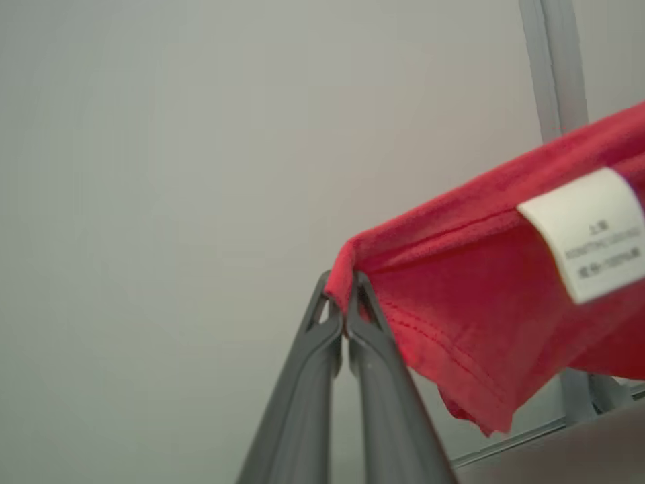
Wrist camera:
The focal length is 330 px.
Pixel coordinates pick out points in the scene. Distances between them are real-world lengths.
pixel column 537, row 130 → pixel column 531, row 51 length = 0.093 m
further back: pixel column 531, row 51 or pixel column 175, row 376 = Pixel column 175, row 376
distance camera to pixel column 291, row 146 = 0.402 m
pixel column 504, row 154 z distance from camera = 0.396 m
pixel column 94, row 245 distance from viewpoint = 0.415 m
